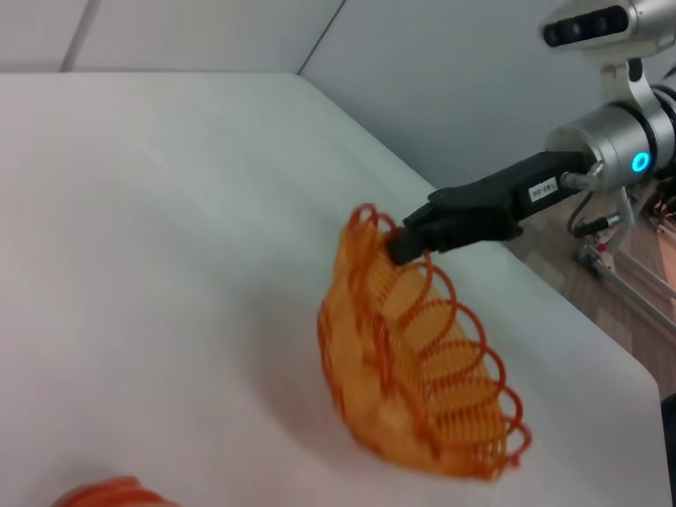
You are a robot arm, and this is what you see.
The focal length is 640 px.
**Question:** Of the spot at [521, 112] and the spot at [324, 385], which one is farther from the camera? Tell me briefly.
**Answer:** The spot at [521, 112] lies farther out.

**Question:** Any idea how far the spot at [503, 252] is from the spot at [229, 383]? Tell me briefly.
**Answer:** The distance is about 497 mm.

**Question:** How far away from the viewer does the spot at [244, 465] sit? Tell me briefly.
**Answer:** It's roughly 314 mm from the lens.

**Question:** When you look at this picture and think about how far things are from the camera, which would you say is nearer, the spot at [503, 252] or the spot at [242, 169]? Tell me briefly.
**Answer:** The spot at [242, 169], it seems.

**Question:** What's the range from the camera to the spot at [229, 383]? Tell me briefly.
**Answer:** Looks like 349 mm.

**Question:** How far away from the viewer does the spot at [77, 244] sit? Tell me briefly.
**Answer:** That's 363 mm.

